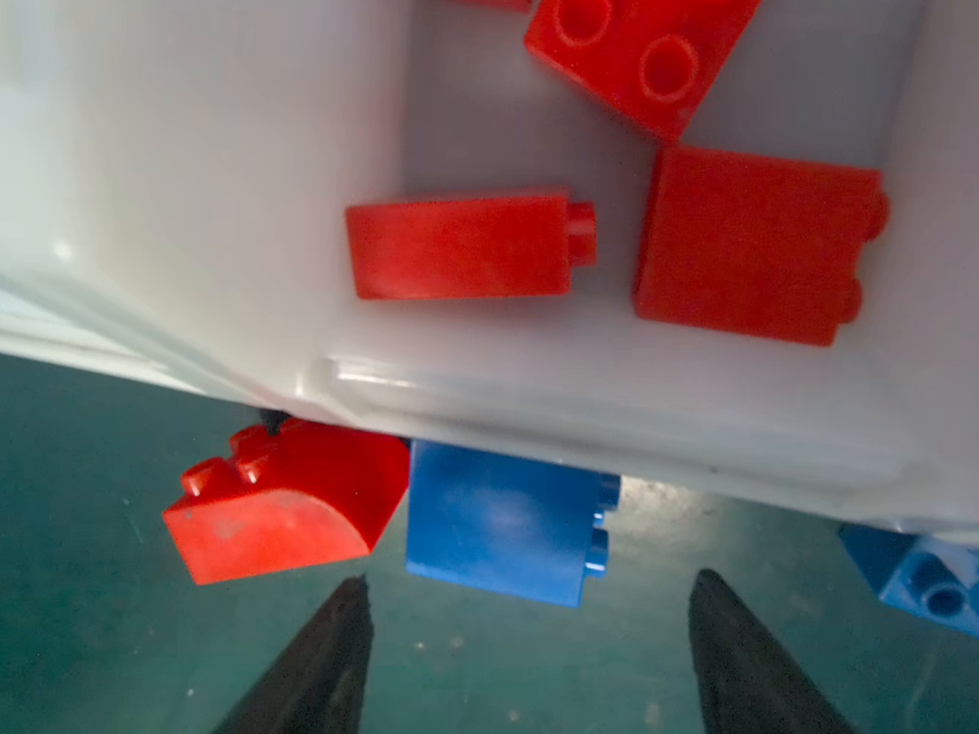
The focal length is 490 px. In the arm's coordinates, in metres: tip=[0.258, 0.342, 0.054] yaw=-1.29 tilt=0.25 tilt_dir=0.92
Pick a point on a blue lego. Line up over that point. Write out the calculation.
Blue lego: pixel (503, 515)
Where the gripper would land: (521, 556)
Gap right in the image ≈ -0.004 m
Gap up in the image ≈ 0.008 m
Image right, in the arm's axes = (cos(yaw), sin(yaw)) = (cos(-1.29), sin(-1.29)) = (0.277, -0.961)
Image up, in the arm's axes = (-sin(yaw), cos(yaw)) = (0.961, 0.277)
Move = gap right * image right + gap up * image up = -0.004 * (0.277, -0.961) + 0.008 * (0.961, 0.277) = (0.007, 0.006) m
New position = tip + move = (0.258, 0.342) + (0.007, 0.006) = (0.265, 0.348) m
Distance to move = sqrt(0.007^2 + 0.006^2) = 0.009 m
Lined up to begin with (within 0.02 m)? 0.009 < 0.02, so yes
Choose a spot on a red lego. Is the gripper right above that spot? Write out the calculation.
Red lego: pixel (757, 229)
Where the gripper would land: (521, 556)
Gap right in the image ≈ 0.043 m
Gap up in the image ≈ 0.065 m
Image right, in the arm's axes = (cos(yaw), sin(yaw)) = (cos(-1.29), sin(-1.29)) = (0.277, -0.961)
Image up, in the arm's axes = (-sin(yaw), cos(yaw)) = (0.961, 0.277)
Move = gap right * image right + gap up * image up = 0.043 * (0.277, -0.961) + 0.065 * (0.961, 0.277) = (0.074, -0.023) m
New position = tip + move = (0.258, 0.342) + (0.074, -0.023) = (0.332, 0.319) m
Distance to move = sqrt(0.074^2 + (-0.023)^2) = 0.077 m
Lined up (within 0.02 m)? 0.077 >= 0.02, so no
